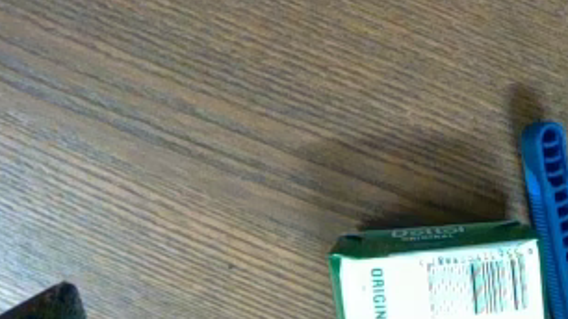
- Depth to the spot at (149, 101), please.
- ~7.5in.
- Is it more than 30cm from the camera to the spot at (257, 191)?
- No.
